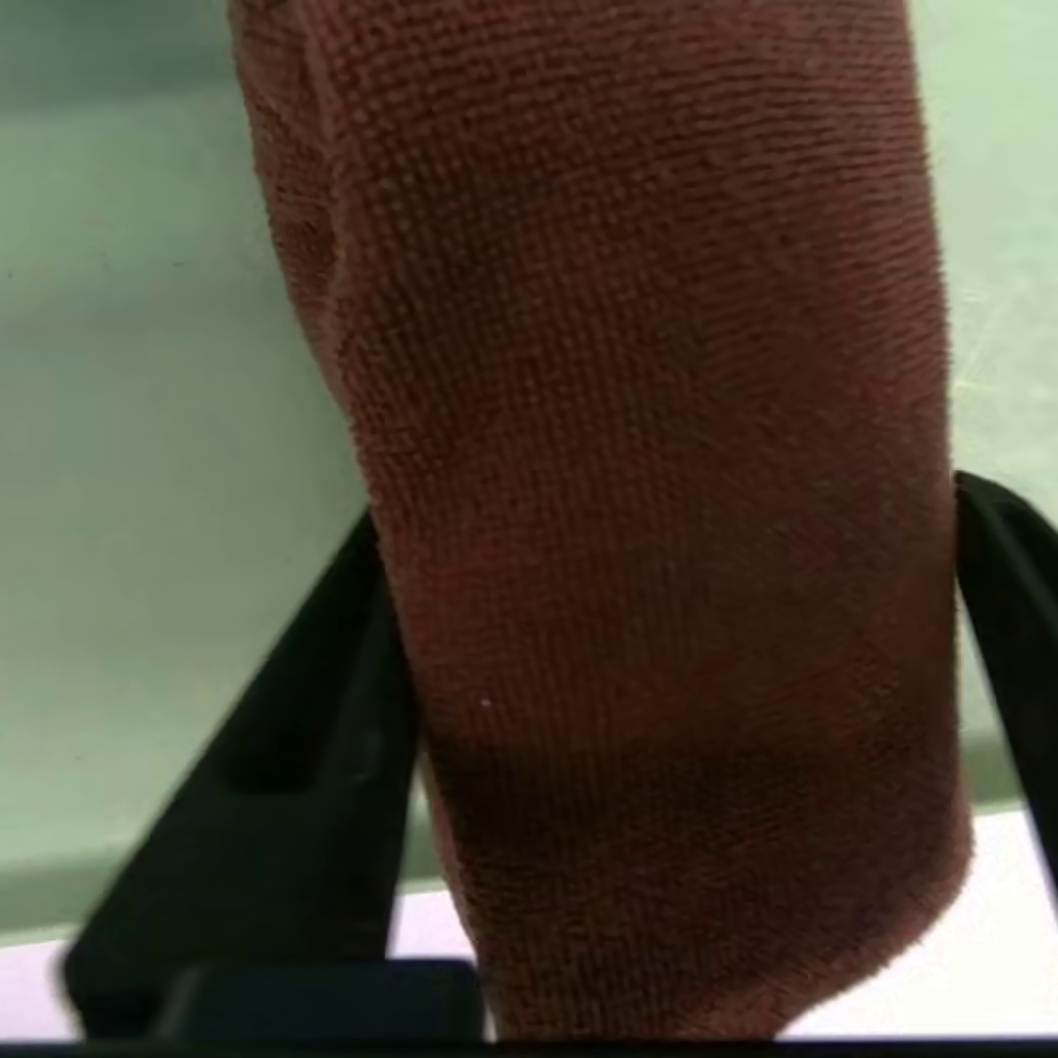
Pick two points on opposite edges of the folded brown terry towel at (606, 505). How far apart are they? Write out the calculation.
Physical size: about 6.1 cm
Edge pixels: (379, 534), (949, 463)
Size in pixels = sqrt((949 - 379)^2 + (534 - 463)^2) = 574 px
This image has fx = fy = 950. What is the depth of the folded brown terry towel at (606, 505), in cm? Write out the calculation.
Depth = focal length * physical size / size in pixels = 950 * 6.1 / 574 = 10.1 cm
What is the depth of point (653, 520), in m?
0.092
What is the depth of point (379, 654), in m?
0.096
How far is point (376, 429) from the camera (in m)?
0.089
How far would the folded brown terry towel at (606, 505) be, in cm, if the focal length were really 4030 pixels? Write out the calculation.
Depth = focal length * physical size / size in pixels = 4030 * 6.1 / 574 = 42.8 cm
